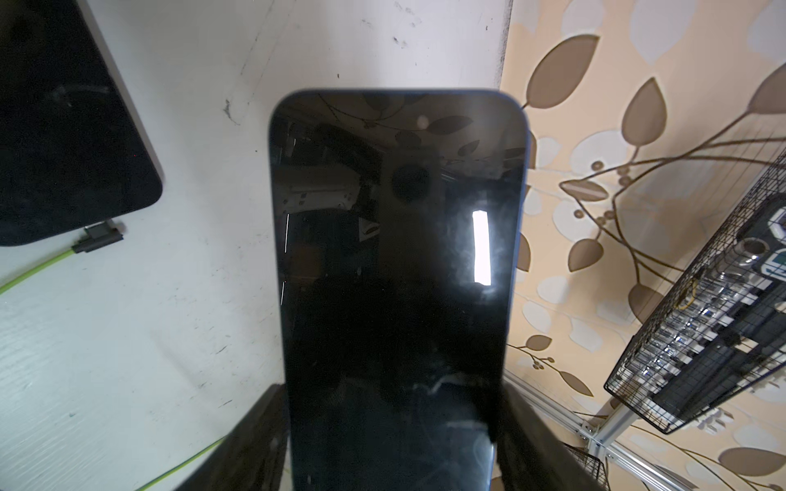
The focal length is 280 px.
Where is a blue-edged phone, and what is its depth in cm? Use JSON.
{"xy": [396, 264], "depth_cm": 8.3}
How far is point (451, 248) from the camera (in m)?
0.081
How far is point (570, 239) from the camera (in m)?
0.549
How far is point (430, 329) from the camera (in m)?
0.086
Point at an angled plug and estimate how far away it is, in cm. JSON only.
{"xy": [98, 238], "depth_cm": 14.9}
